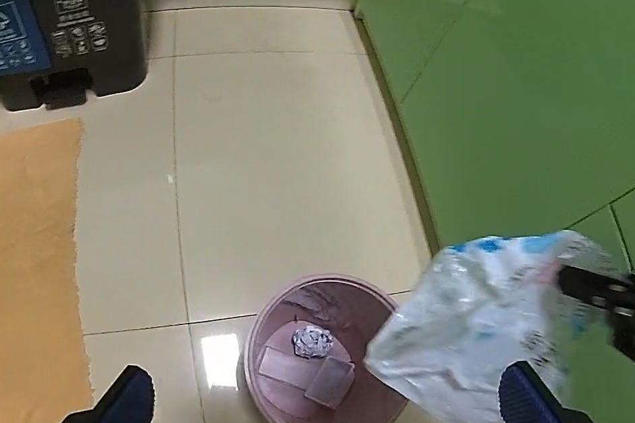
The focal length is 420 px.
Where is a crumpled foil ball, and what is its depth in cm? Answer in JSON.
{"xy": [312, 342], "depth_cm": 62.3}
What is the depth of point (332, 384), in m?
0.609
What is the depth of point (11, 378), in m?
0.530
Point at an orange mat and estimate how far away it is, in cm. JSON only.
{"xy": [20, 275], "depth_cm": 59.0}
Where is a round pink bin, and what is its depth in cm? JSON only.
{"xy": [324, 283], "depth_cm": 53.6}
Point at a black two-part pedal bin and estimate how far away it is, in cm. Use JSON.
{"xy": [54, 18], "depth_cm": 51.3}
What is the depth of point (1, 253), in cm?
58.9
